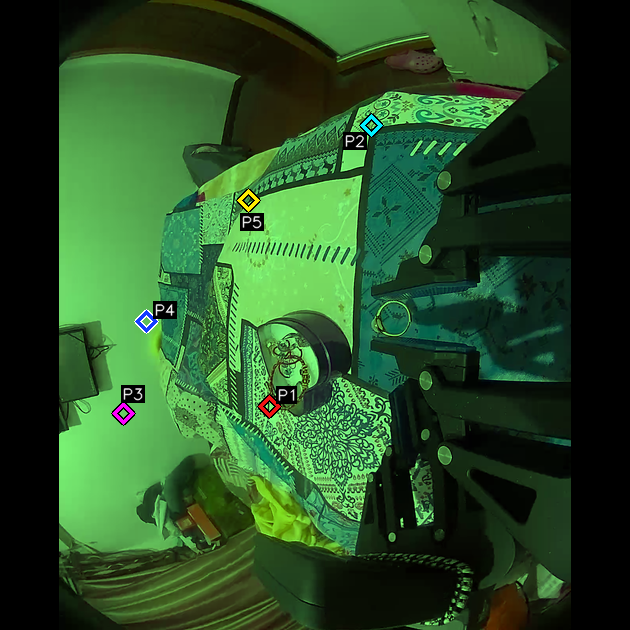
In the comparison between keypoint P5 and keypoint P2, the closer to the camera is keypoint P2.
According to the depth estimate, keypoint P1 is 33.5cm from the camera.
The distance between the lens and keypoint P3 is 108.4cm.
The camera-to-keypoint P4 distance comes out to 118.9cm.
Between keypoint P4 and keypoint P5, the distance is 129.9cm.
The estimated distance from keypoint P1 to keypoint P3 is 145.5cm.
